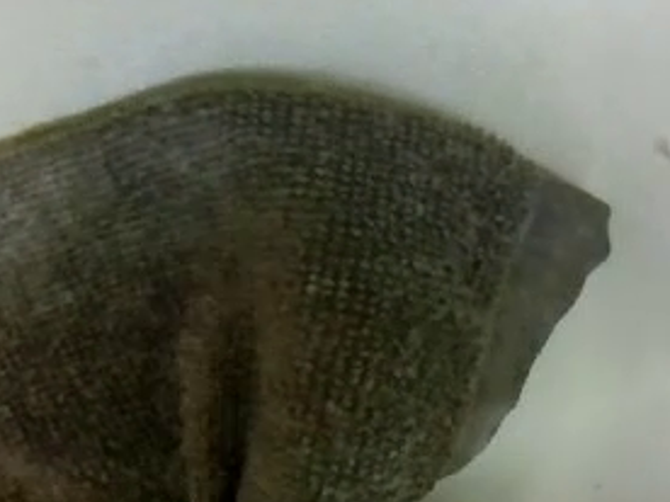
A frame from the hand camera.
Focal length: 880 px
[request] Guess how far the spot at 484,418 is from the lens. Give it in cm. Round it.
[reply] 13 cm
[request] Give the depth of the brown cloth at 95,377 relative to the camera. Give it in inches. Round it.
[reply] 5 in
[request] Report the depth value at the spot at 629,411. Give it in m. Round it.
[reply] 0.15 m
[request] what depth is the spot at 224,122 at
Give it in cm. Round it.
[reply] 13 cm
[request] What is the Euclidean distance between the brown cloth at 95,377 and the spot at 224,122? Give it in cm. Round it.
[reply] 4 cm
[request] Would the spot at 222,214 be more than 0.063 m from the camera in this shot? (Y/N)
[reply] Y
